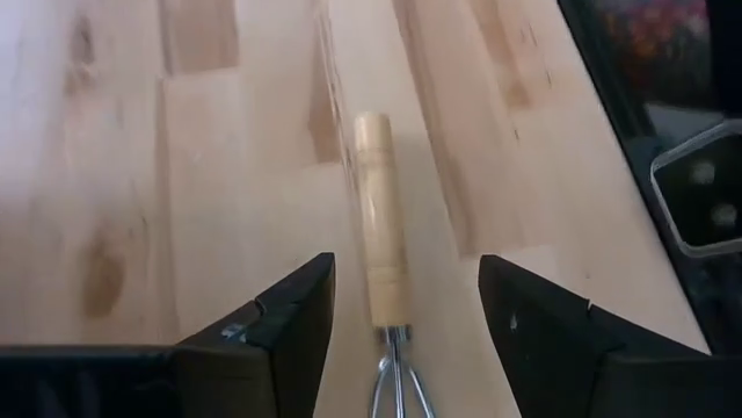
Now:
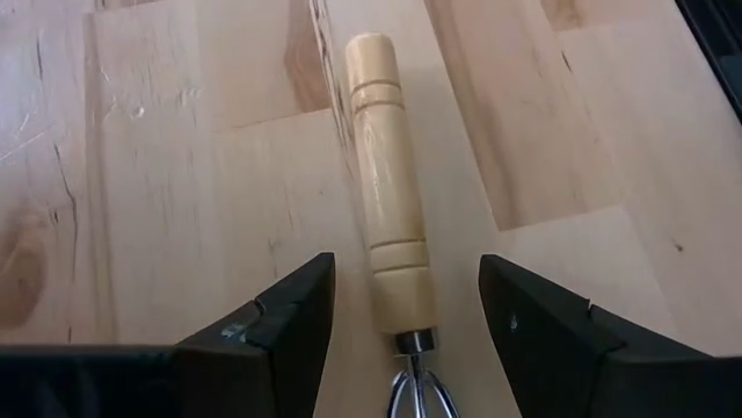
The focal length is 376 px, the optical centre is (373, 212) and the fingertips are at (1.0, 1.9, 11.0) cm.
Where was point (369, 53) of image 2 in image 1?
[371, 128]
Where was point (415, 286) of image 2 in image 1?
[399, 292]
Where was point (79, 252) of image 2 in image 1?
[149, 261]
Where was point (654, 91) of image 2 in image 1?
[578, 161]
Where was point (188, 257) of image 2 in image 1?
[231, 268]
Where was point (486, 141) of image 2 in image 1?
[454, 191]
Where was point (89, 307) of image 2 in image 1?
[156, 301]
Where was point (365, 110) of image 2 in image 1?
[367, 168]
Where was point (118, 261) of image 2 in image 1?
[179, 269]
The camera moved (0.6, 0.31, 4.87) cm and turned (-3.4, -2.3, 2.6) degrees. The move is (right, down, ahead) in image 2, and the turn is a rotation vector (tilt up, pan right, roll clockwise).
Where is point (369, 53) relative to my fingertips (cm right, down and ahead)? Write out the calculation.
Same point in image 1: (371, 128)
Lens distortion: small
Corrected for the turn = (371, 128) rotated by (3.4, 2.3, -2.6) degrees = (382, 104)
Shift in y = 104 - 53 = 51 px
Pixels from centre = 104 - 212 = -108 px
Depth = (focal length · move down - pixels from centre · move ahead) / shift = (376 · 0.31 - (-108) · 4.87) / 51 = (116.56 - (-525.96)) / 51 = 642.52 / 51 = 12.6 cm
Right of the camera = (x - centre x) · depth / focal length = (369 - 373) · 12.6 / 376 = -0.1 cm
Down from the camera = (y - centre y) · depth / focal length = (53 - 212) · 12.6 / 376 = -5.3 cm
Offset = (right, down, depth) - fingertips = (-0.1, -5.3, 12.6) - (1.0, 1.9, 11.0) = (-1.1, -7.2, 1.6) cm
Is that point where the fingertips would close? no
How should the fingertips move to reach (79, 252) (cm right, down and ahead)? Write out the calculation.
Same point in image 1: (149, 261)
Lens distortion: small
Corrected for the turn = (149, 261) rotated by (3.4, 2.3, -2.6) degrees = (172, 247)
Shift in x = 172 - 79 = 93 px
Pixels from centre = 172 - 373 = -201 px
Depth = (focal length · move right - pixels from centre · move ahead) / shift = (376 · 0.6 - (-201) · 4.87) / 93 = (225.6 - (-978.87)) / 93 = 1204.47 / 93 = 13.0 cm
Right of the camera = (x - centre x) · depth / focal length = (79 - 373) · 13.0 / 376 = -10.2 cm
Down from the camera = (y - centre y) · depth / focal length = (252 - 212) · 13.0 / 376 = 1.4 cm
Offset = (right, down, depth) - fingertips = (-10.2, 1.4, 13.0) - (1.0, 1.9, 11.0) = (-11.2, -0.5, 2.0) cm
Is that point where the fingertips would close? no
